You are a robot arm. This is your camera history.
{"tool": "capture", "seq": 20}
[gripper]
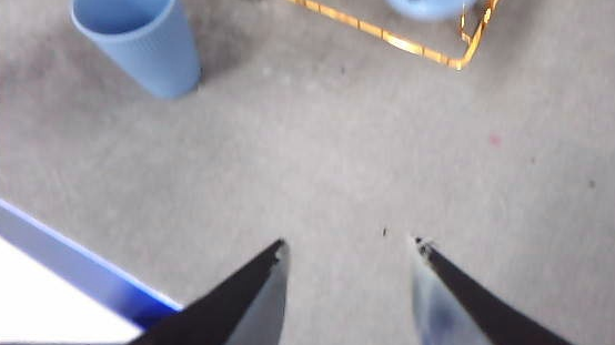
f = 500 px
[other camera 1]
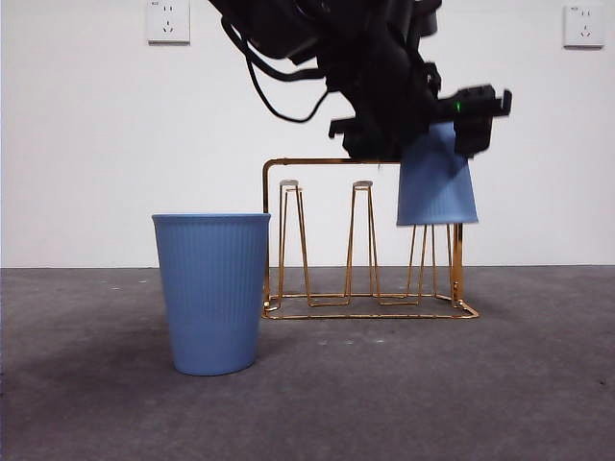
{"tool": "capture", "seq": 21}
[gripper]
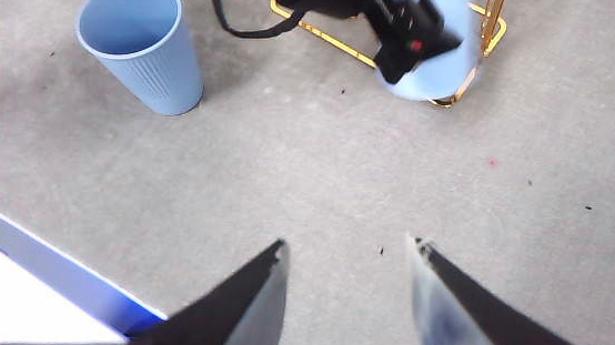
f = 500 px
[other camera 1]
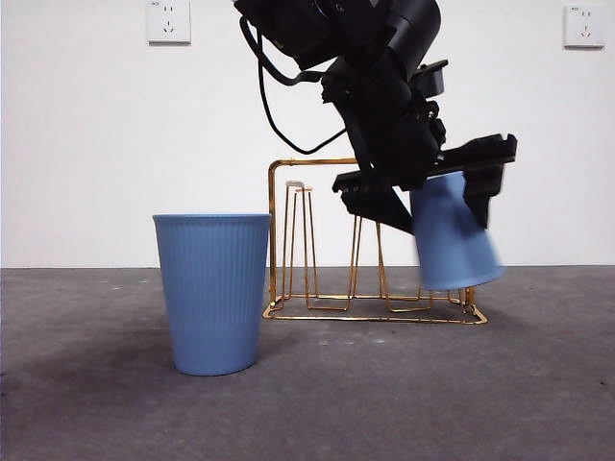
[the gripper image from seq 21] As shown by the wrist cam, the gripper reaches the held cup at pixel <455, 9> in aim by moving up.
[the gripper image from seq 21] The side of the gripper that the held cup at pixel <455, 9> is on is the right.
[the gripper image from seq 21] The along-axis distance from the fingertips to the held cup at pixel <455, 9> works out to 24.7 cm.
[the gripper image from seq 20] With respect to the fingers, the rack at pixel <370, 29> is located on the right.
